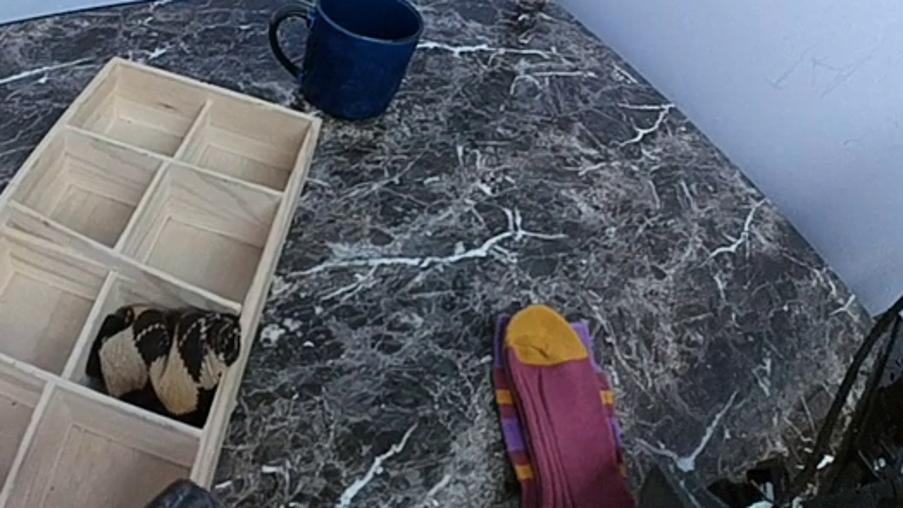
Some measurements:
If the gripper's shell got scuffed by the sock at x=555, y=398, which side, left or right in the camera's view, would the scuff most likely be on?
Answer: right
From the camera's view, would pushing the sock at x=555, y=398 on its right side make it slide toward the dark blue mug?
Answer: yes
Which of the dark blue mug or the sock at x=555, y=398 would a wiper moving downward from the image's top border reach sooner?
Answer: the dark blue mug
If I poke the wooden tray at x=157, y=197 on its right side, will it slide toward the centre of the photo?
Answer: no
